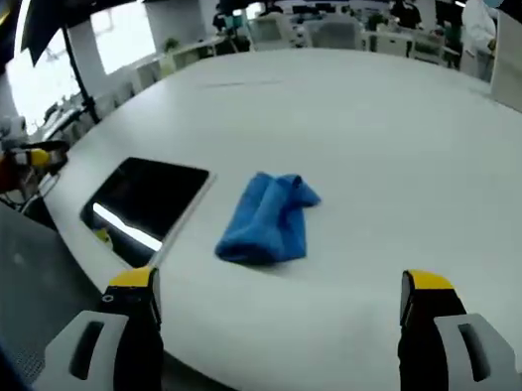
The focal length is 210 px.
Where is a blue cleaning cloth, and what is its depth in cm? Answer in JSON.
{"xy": [265, 233], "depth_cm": 16.2}
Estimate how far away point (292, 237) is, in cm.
18.2
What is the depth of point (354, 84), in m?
0.465
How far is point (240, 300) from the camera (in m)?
0.151
